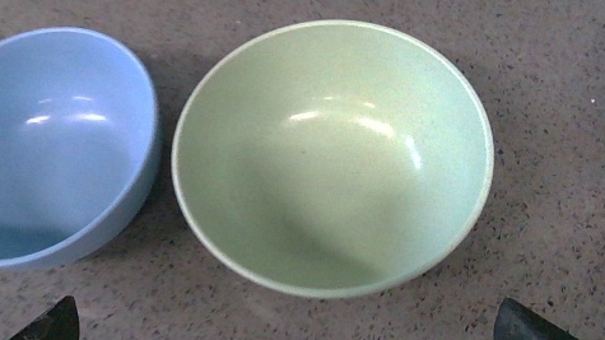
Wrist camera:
> How far in front of the end effector tip, along its axis, is the green bowl located at (333, 162) in m?
0.168 meters
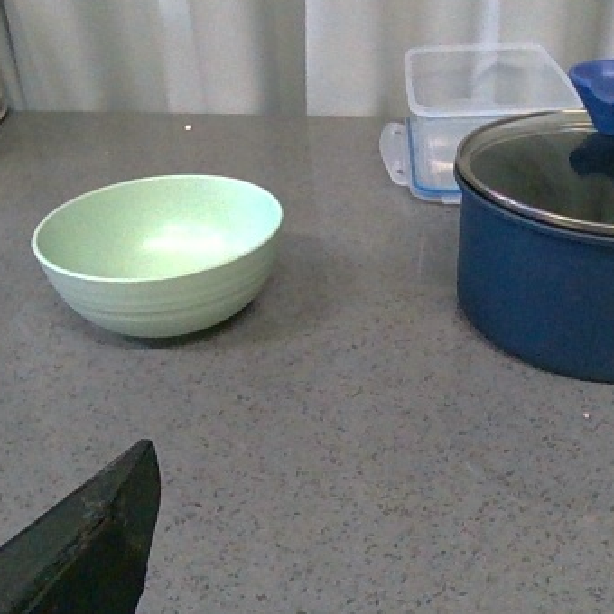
> How far in front of the end effector tip, along its axis, is the green bowl located at (158, 255) in m?
0.329 meters
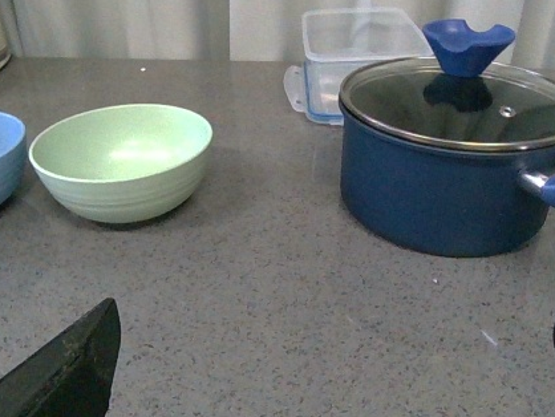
> How far in front of the end effector tip, along its axis, is the lid located at (541, 114) in m?
0.254 meters
